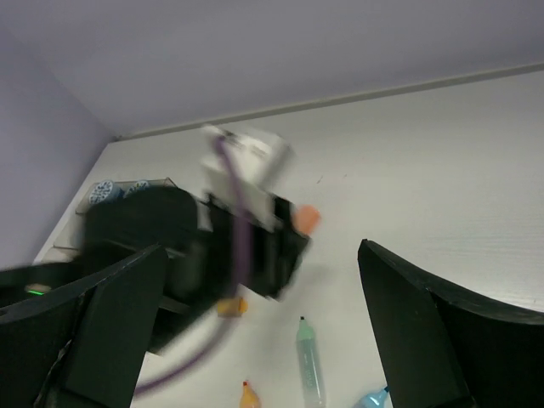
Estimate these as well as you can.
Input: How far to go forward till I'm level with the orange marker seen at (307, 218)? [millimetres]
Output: 160
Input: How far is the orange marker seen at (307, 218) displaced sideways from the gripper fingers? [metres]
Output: 0.045 right
